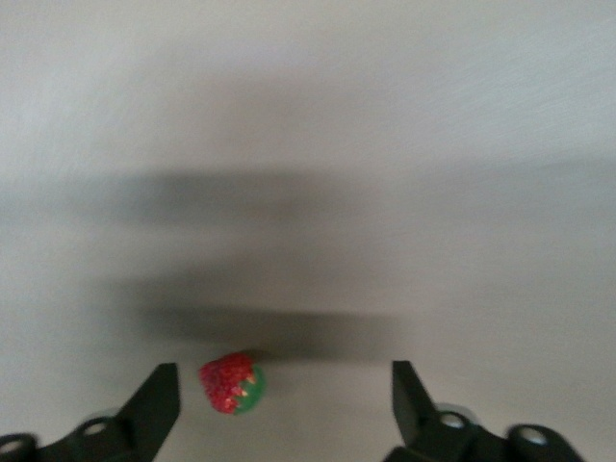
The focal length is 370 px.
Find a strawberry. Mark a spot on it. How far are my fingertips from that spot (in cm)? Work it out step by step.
Where the fingertips would meet: at (285, 368), depth ~ 16.4 cm
Strawberry: at (232, 379), depth ~ 20.2 cm
Ahead = object depth - fingertip depth = 20.2 - 16.4 = 3.8 cm
Right of the fingertips ~ -3.2 cm
Down from the fingertips ~ 2.1 cm
Total distance = sqrt(ahead**2 + right**2 + down**2) = sqrt(3.8**2 + (-3.2)**2 + 2.1**2) = 5.4 cm
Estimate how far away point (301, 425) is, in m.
0.224
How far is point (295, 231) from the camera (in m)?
0.205
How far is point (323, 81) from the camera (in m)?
0.186
